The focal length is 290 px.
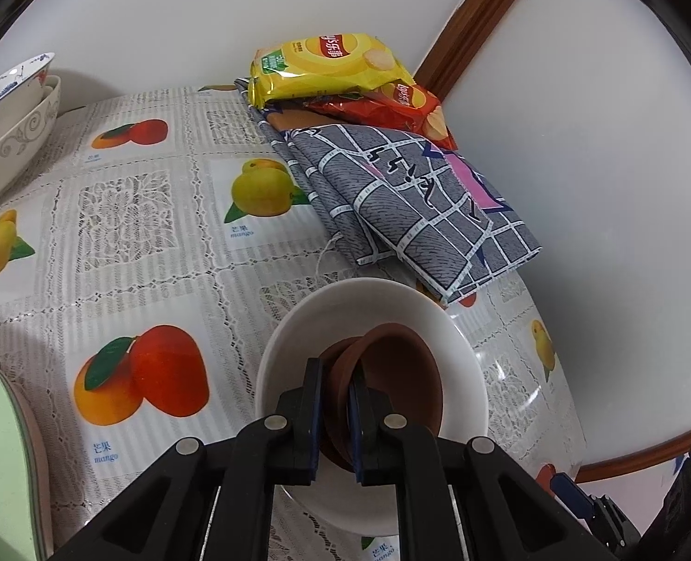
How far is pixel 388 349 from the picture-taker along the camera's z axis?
0.13 metres

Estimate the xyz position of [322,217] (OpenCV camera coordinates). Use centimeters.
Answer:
(-1.8, -5.0, 22.3)

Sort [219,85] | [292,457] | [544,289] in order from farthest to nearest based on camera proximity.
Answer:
1. [544,289]
2. [219,85]
3. [292,457]

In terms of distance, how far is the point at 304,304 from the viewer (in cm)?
11.9

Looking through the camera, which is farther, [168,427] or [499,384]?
[499,384]

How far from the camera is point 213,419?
0.415 ft

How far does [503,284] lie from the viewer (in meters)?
0.29

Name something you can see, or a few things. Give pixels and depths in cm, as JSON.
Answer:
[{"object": "small brown bowl", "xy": [398, 381], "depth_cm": 13.0}, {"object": "folded grey checked cloth", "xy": [407, 204], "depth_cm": 19.1}, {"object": "white bowl", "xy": [375, 306], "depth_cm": 14.6}]

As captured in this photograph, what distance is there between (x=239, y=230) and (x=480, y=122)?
0.48 meters

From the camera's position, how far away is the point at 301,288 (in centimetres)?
18.9

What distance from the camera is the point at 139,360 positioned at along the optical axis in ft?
0.40

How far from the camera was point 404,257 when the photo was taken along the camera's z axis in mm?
183

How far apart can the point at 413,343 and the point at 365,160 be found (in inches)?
6.81

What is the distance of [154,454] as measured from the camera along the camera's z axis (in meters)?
0.10

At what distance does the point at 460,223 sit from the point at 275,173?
0.592ft

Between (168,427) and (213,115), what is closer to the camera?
(168,427)

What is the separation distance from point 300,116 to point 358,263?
0.683 feet

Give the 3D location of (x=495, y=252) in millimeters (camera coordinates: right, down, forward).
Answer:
(165, -33, 283)
